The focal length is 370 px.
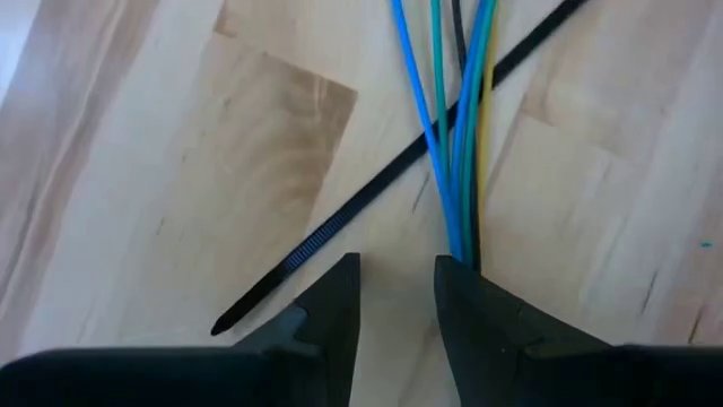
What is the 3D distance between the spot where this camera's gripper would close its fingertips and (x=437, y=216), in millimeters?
21

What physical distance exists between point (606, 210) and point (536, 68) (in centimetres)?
5.0

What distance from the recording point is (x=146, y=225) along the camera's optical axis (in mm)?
111

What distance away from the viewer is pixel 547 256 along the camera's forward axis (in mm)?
111

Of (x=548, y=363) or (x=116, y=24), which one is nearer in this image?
(x=548, y=363)

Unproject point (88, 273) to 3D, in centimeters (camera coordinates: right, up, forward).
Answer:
(-8.4, -2.0, 11.0)

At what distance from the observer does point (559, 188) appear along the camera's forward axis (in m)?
0.111

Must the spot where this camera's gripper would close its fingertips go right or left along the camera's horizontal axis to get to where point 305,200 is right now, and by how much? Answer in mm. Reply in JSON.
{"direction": "left", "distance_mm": 28}

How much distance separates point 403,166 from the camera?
11.1cm

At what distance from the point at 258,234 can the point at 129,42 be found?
0.229 feet

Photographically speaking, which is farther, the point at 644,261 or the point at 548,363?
the point at 644,261

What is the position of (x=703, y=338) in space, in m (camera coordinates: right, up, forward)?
(0.108, -0.042, 0.115)

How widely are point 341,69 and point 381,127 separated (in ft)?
0.071

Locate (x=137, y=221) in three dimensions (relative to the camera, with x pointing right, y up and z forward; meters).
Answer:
(-0.069, -0.004, 0.111)

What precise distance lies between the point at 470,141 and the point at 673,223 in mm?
71

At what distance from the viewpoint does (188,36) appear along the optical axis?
111 mm

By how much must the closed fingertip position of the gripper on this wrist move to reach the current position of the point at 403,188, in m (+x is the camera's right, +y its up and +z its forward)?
(0.002, 0.025, 0.002)

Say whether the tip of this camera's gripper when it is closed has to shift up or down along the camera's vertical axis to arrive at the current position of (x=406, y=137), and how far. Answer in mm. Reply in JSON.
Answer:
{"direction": "up", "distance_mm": 40}

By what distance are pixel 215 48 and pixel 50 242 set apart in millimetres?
77

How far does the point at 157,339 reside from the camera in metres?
0.112

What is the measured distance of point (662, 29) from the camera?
0.113 m

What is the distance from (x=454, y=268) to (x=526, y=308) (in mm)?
24

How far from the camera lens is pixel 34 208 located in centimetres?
10.9

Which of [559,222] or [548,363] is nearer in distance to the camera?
[548,363]

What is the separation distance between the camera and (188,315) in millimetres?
111
